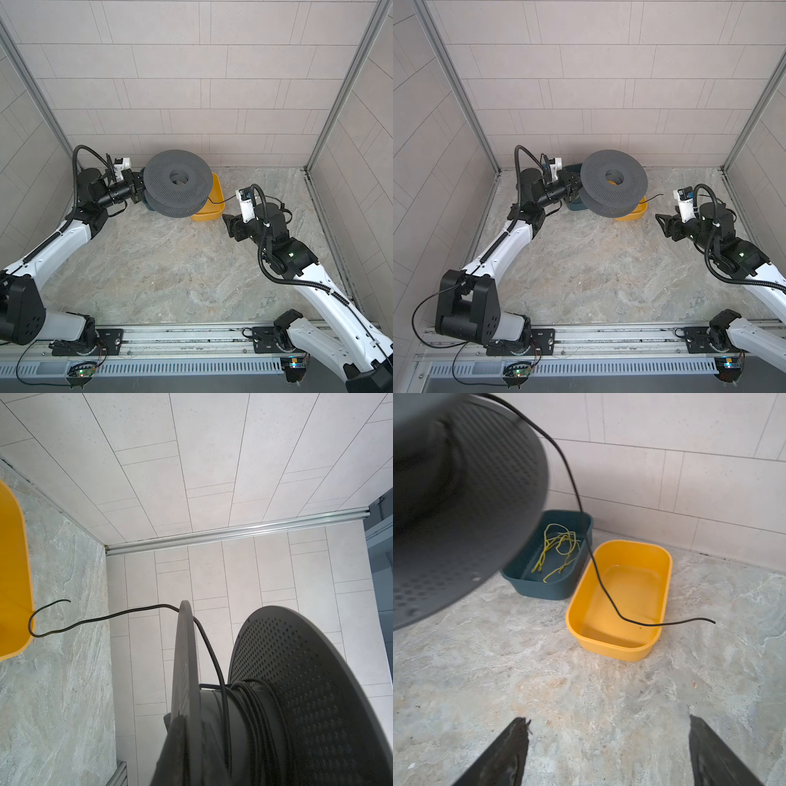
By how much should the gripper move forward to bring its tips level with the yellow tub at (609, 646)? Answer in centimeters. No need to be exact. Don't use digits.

Twenty-two centimetres

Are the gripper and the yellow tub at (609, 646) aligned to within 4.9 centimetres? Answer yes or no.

No

